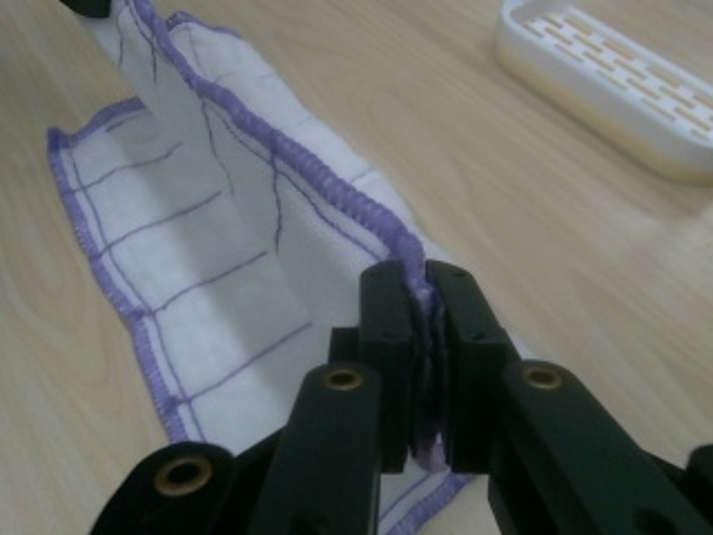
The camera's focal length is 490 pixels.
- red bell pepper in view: false
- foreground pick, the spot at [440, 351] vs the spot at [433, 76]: the spot at [440, 351]
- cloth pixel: [219, 224]
